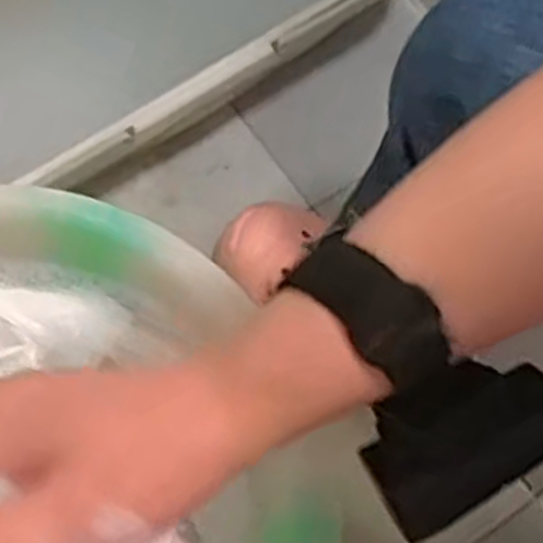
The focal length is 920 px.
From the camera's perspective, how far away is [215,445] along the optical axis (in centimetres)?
28.0

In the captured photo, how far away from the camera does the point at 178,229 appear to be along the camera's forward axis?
0.795 m

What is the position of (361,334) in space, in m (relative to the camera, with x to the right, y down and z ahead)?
(0.028, 0.020, 0.297)

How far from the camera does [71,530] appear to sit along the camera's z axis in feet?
0.867

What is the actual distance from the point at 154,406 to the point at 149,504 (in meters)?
0.029

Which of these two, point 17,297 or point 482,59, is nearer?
point 482,59

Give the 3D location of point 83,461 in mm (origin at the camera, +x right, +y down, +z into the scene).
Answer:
(-56, 56, 272)

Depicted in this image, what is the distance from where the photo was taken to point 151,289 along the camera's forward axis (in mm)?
662

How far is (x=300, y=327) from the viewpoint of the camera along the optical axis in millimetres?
295

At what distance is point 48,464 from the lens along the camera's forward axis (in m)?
0.271

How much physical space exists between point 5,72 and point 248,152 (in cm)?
23.1

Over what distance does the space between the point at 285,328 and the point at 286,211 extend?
47.2cm

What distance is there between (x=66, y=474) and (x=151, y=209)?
53.9 cm

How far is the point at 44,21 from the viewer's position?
81.5 cm

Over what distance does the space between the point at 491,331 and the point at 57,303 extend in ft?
1.392

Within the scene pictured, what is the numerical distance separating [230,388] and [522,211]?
10.8 centimetres

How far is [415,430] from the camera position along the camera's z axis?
31.1 centimetres

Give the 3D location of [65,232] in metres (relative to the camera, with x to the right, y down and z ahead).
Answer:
(-0.146, -0.028, 0.640)

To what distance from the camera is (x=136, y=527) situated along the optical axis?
10.67 inches
